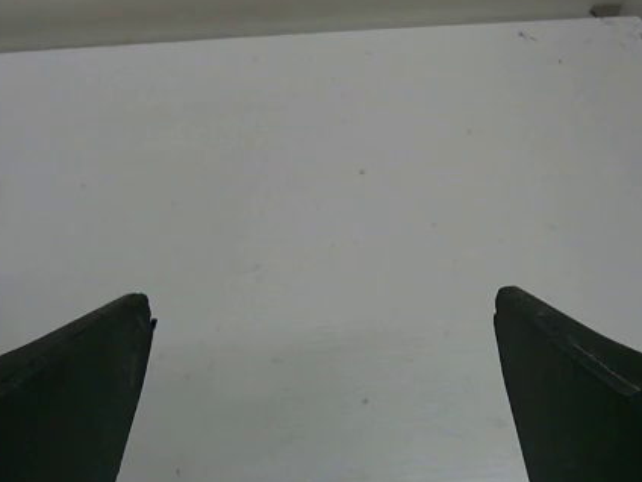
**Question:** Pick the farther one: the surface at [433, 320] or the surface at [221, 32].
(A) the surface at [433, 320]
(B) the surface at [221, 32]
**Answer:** B

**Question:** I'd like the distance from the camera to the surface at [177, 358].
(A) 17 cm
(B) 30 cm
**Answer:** B

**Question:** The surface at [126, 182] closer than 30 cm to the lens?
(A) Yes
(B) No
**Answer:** B

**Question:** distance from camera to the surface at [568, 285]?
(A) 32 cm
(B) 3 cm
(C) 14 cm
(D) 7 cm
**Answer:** A

